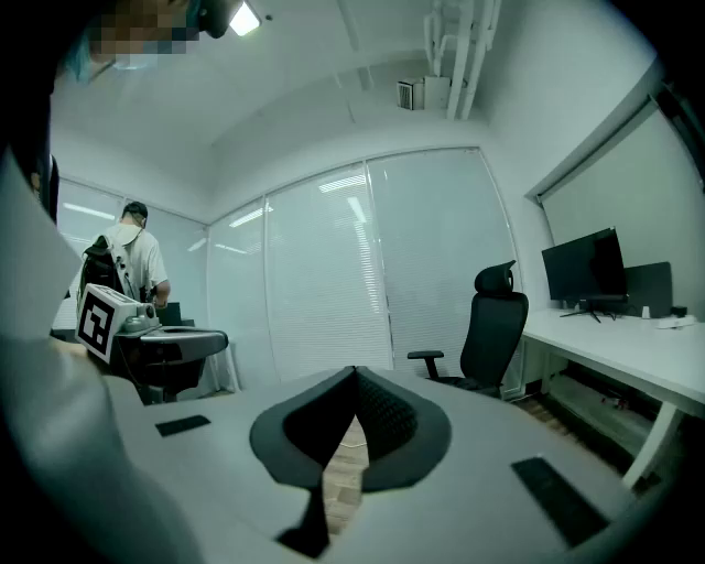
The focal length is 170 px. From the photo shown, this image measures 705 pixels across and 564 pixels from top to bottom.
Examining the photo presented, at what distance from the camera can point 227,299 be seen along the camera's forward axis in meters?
1.82

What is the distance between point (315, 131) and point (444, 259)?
215.0 cm

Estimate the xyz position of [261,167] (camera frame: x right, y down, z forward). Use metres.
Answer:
(-1.229, -1.546, 1.790)

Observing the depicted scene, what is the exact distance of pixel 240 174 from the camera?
1880mm

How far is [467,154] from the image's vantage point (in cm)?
124.2

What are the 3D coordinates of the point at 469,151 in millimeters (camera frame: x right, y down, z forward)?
(1188, -1363, 1236)

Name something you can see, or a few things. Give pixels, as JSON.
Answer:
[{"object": "dark backpack", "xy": [100, 262]}, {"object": "person", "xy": [139, 256]}]

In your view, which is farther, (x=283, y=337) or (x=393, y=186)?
(x=283, y=337)

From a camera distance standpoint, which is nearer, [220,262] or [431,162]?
[431,162]

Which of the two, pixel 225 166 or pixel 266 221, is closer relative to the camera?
pixel 266 221

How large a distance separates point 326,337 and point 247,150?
295.2 cm

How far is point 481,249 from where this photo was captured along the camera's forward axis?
1.20 m

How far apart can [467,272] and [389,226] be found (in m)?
0.77

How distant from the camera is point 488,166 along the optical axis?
118.0cm

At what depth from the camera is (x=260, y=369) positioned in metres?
1.64

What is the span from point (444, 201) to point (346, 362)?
1693 mm

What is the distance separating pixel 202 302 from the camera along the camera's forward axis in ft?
6.21

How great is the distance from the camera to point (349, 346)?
4.634ft
